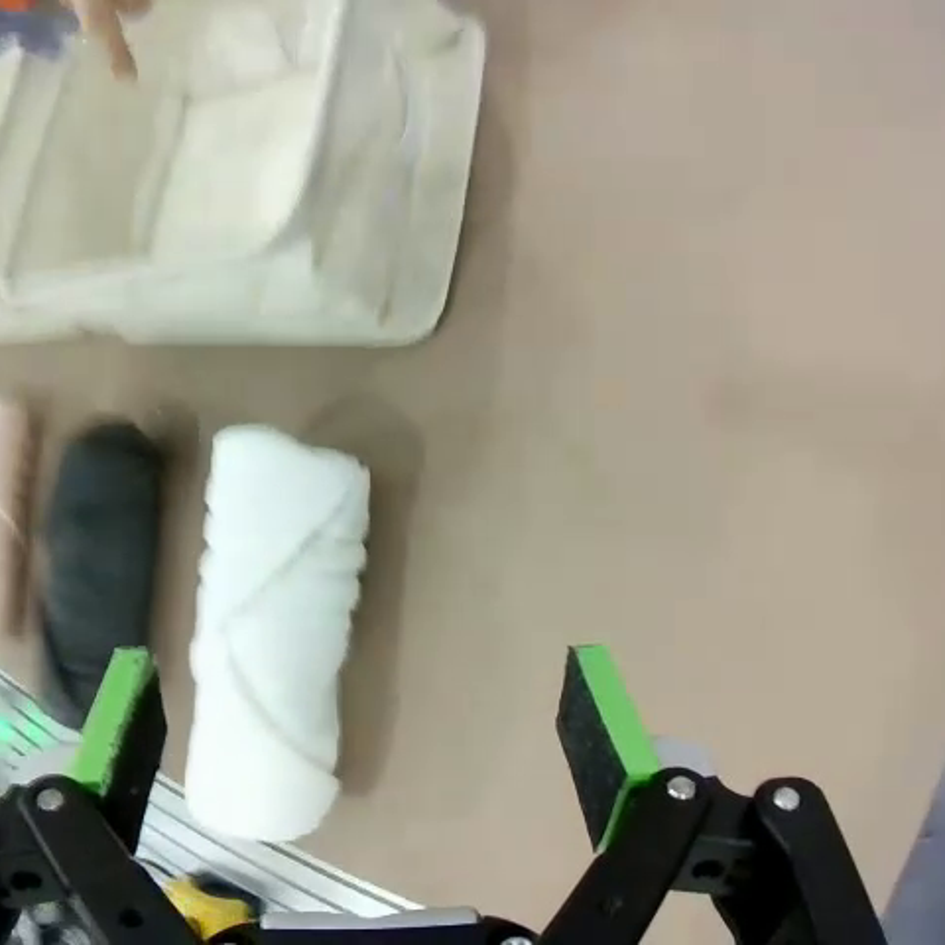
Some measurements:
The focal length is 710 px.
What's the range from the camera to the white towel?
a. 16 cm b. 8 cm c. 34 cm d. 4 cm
c. 34 cm
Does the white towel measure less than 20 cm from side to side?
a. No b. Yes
b. Yes
